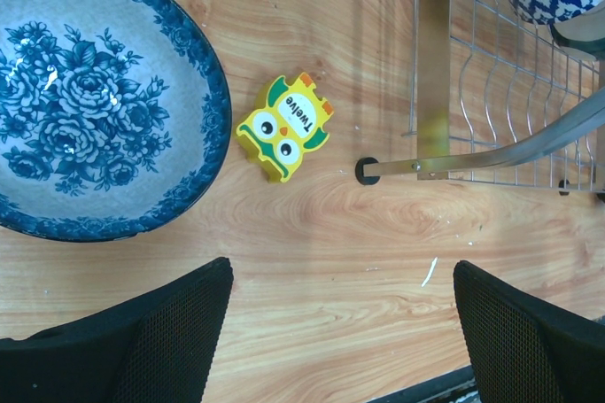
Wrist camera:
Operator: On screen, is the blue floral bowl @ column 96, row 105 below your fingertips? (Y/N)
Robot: N.
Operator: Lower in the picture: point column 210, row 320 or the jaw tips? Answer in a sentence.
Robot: Point column 210, row 320 is lower in the picture.
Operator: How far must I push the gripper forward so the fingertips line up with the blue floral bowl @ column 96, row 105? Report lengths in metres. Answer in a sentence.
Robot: Counting only the direction the gripper points, the blue floral bowl @ column 96, row 105 is ahead of the jaw tips by 0.09 m.
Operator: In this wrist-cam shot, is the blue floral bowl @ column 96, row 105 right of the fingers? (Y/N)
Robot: N.
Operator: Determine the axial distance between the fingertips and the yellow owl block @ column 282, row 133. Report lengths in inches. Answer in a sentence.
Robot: The gripper's remaining advance to be level with the yellow owl block @ column 282, row 133 is 5 in.
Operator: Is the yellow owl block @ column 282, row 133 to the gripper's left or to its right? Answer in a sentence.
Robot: For alignment with the yellow owl block @ column 282, row 133, the direction of travel is left.
